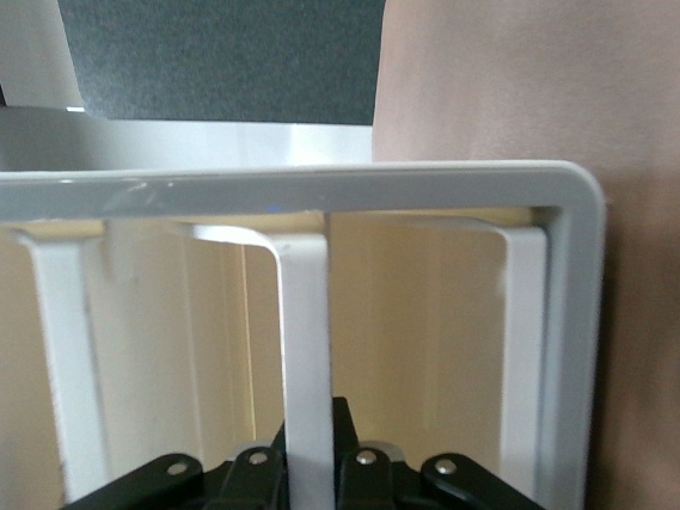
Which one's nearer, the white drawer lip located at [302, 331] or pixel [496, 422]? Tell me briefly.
Going with the white drawer lip located at [302, 331].
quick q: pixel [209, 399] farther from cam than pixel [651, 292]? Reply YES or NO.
YES
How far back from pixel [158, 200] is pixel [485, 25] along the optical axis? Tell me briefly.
Around 11.2 cm, I think.
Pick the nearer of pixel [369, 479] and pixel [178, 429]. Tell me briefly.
Pretty sure it's pixel [369, 479].
